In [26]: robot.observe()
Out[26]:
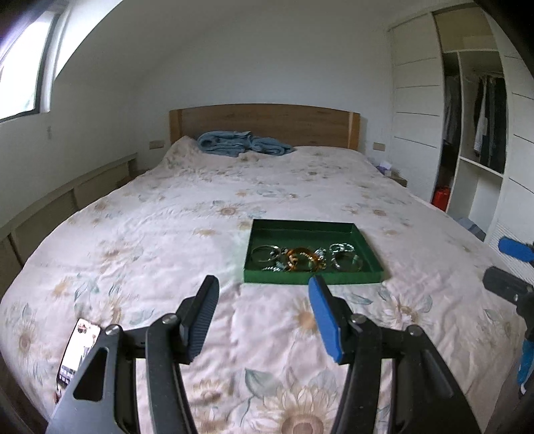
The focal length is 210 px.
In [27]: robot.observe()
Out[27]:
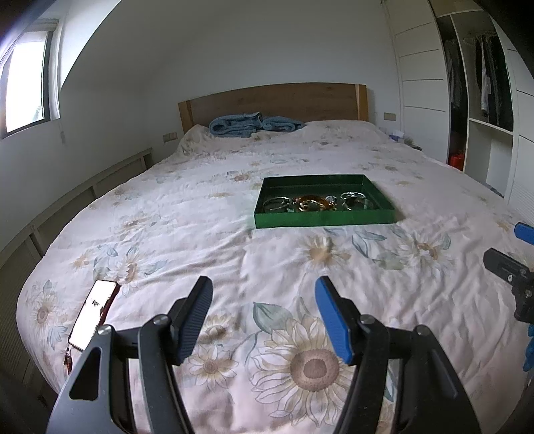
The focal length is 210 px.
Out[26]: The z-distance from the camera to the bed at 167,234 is 2ft.
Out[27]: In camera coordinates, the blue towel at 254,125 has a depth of 5ft.
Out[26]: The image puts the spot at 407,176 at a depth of 6ft.
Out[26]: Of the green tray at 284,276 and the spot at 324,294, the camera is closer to the spot at 324,294.
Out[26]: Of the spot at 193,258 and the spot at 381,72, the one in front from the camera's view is the spot at 193,258.
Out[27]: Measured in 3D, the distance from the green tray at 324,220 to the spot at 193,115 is 6ft.
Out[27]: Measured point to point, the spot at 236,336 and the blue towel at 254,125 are 5ft apart.
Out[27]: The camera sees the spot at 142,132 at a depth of 6ft.
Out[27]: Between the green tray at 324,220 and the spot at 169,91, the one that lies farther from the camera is the spot at 169,91.
